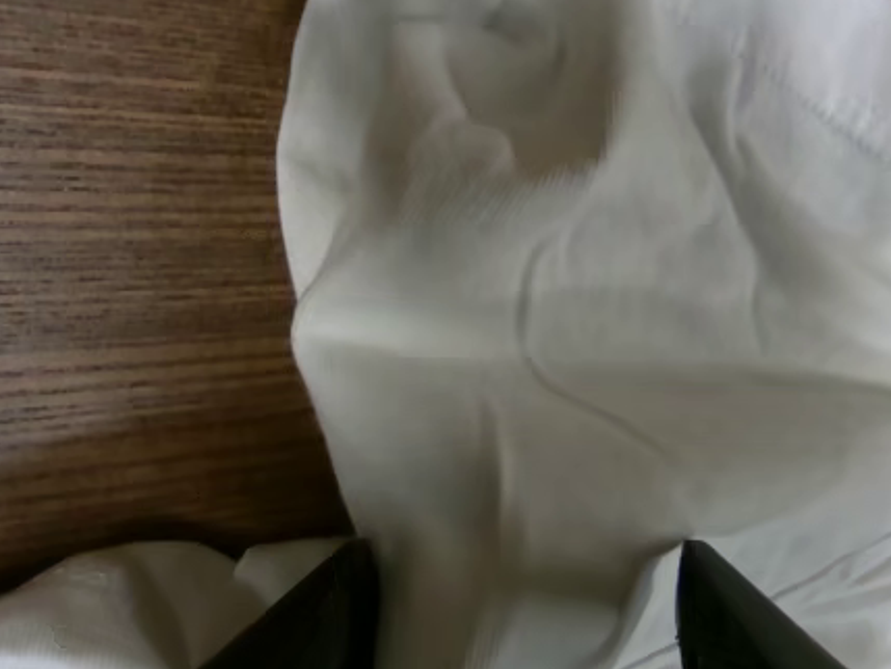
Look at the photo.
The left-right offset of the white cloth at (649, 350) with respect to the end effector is 2.2 cm right.
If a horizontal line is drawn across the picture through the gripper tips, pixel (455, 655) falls below it.
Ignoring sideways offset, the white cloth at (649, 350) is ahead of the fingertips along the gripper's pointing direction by 4.0 cm.
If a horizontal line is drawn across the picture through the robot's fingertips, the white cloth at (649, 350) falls above it.
